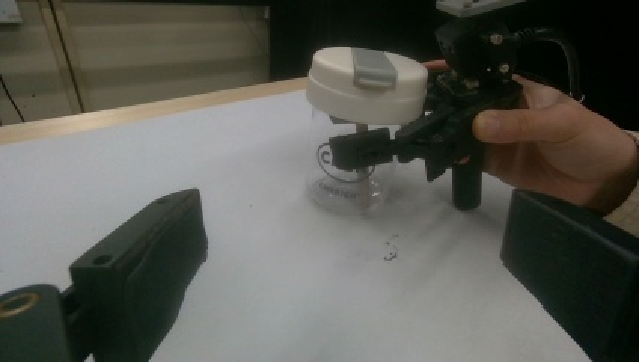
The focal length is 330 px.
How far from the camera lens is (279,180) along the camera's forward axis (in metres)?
0.299

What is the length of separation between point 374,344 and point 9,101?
4.750 ft

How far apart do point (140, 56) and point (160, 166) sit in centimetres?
131.2

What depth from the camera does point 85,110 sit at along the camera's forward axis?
127.6 centimetres

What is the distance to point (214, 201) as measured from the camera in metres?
0.264

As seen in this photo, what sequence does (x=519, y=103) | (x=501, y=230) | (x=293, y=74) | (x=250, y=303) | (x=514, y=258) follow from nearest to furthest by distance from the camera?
(x=514, y=258) → (x=250, y=303) → (x=519, y=103) → (x=501, y=230) → (x=293, y=74)

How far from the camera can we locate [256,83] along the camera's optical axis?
188.7cm

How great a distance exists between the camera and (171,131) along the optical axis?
35.3 centimetres

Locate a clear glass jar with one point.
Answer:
(350, 184)

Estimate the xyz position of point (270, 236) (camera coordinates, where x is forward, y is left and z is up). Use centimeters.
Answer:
(23.8, 3.6, -4.0)

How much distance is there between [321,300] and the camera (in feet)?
0.644

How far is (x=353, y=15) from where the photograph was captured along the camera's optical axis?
3.588ft

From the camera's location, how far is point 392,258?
0.761ft

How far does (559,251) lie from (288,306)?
0.150m

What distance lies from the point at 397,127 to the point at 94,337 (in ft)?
0.628

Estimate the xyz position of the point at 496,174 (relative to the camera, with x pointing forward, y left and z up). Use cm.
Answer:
(25.8, -14.0, 0.6)

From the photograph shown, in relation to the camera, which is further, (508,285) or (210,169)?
(210,169)

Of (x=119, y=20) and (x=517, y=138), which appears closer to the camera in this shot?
(x=517, y=138)
